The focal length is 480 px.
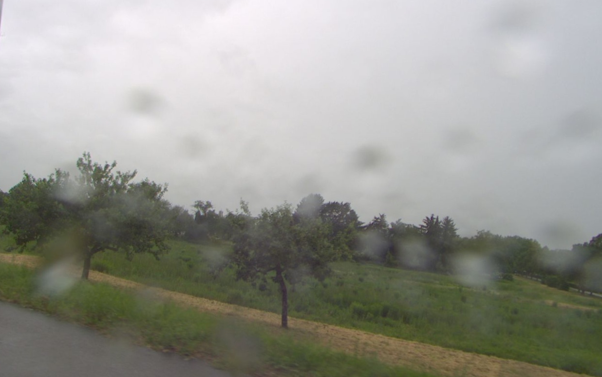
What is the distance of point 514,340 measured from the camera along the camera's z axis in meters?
27.9

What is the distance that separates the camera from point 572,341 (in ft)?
96.2

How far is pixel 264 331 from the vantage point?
54.8ft

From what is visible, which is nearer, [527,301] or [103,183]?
[103,183]

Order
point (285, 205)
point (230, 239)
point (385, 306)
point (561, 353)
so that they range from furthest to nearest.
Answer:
point (385, 306) → point (561, 353) → point (230, 239) → point (285, 205)

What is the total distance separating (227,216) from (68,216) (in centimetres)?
784

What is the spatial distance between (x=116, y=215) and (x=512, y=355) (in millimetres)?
20862

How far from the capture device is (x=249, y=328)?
17.0 m

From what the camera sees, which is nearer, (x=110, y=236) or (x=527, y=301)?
(x=110, y=236)

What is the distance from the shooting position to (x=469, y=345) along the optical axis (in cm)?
2616

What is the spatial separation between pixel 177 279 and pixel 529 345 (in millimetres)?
24976

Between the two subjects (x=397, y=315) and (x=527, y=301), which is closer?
(x=397, y=315)

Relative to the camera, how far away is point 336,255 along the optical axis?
694 inches

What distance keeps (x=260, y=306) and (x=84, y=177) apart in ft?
43.8

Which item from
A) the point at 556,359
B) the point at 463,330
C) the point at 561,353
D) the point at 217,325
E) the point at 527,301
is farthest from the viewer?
the point at 527,301

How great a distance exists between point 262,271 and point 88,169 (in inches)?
445

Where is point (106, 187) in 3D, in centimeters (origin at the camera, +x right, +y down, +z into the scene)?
(-962, -8, 2315)

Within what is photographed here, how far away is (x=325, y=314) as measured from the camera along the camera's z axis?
99.1ft

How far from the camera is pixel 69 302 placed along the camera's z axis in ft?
19.9

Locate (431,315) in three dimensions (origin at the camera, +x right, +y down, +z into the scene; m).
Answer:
(9.20, 8.71, 34.43)

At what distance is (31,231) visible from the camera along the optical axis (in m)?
21.6

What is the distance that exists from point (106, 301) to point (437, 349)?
65.9ft

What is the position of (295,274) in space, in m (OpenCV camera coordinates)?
(-0.23, 3.11, 17.83)
